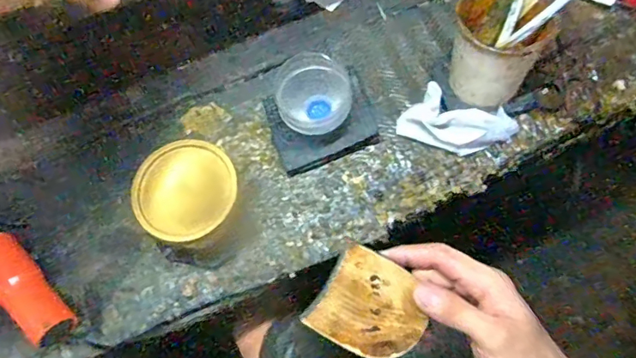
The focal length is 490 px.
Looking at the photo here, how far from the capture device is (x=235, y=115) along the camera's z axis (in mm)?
575

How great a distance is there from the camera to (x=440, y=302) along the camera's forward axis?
0.358 metres

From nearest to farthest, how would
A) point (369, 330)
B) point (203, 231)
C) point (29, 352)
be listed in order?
1. point (369, 330)
2. point (203, 231)
3. point (29, 352)

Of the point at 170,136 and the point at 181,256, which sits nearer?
the point at 181,256

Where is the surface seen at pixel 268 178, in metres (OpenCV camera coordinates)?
(-0.055, -0.001, 0.548)

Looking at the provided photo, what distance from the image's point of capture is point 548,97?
0.539 m

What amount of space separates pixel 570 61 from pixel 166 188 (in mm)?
459

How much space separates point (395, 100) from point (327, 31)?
0.412ft

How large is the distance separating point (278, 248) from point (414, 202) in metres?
0.154

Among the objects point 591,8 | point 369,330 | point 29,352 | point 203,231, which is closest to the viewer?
point 369,330

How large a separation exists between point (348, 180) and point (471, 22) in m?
0.213

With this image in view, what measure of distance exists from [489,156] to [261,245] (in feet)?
0.867

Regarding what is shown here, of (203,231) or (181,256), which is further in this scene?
(181,256)

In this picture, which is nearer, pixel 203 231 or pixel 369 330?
pixel 369 330

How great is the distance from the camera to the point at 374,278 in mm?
376

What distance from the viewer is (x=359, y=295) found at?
14.79 inches

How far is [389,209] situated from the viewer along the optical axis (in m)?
0.518

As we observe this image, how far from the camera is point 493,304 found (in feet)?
1.163

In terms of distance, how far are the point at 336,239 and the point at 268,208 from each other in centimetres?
8.2

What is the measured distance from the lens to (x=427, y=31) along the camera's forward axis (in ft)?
1.966

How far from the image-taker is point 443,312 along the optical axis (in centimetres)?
35.5

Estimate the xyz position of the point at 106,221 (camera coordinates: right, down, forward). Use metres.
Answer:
(-0.228, 0.046, 0.535)

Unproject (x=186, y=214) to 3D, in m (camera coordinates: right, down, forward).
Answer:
(-0.118, 0.032, 0.445)
